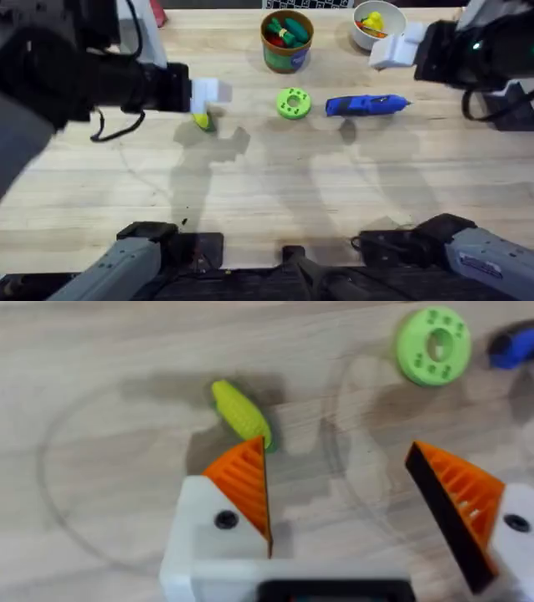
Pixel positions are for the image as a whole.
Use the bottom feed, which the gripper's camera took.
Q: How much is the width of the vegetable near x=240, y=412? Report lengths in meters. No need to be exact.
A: 0.03 meters
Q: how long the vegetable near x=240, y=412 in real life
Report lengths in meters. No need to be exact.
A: 0.09 meters
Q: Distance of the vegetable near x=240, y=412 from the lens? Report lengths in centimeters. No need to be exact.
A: 31 centimeters
